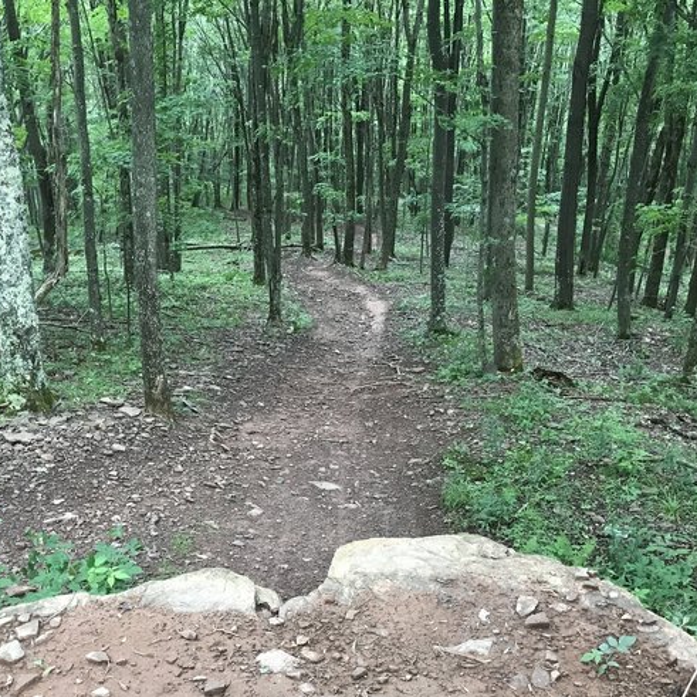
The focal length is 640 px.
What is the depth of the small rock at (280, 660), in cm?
348.3
